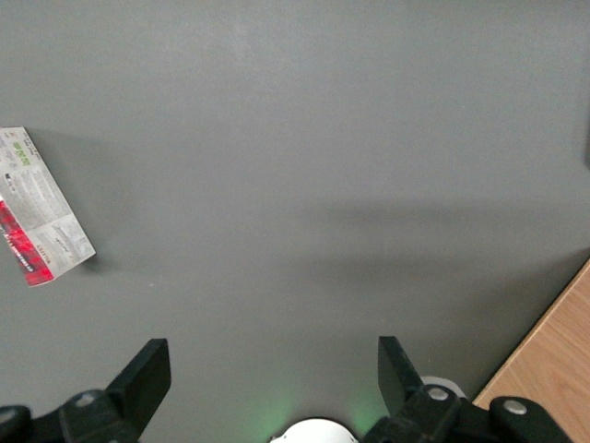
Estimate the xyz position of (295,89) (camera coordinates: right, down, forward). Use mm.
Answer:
(-3, -187, 490)

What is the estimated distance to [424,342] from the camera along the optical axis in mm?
603

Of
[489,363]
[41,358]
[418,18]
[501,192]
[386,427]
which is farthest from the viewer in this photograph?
[41,358]

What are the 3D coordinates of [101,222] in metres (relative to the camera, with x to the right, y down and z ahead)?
(-0.312, -0.006, 0.568)

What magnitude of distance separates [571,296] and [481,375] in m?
0.196

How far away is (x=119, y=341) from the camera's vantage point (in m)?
0.638

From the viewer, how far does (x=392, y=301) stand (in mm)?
582

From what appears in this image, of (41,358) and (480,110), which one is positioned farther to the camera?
(41,358)

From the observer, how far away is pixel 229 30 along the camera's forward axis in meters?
0.471

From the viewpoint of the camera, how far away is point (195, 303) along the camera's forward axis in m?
0.605

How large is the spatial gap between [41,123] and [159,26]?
0.229 meters

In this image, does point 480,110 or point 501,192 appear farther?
point 501,192

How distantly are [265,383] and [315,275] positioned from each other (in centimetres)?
23.7

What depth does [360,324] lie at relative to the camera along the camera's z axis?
0.599m

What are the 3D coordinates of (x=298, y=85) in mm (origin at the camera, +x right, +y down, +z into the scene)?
(1, -192, 487)

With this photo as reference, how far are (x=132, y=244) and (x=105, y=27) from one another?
31.3cm

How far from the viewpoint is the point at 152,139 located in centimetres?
52.2

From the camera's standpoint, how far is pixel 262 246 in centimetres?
56.5

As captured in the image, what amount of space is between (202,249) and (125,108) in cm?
23.5

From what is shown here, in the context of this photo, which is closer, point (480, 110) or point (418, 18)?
point (418, 18)

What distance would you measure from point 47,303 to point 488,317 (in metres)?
0.750

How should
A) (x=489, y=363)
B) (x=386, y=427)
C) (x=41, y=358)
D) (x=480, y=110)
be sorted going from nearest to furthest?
(x=386, y=427) < (x=480, y=110) < (x=489, y=363) < (x=41, y=358)

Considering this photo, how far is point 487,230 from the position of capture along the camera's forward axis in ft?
1.756
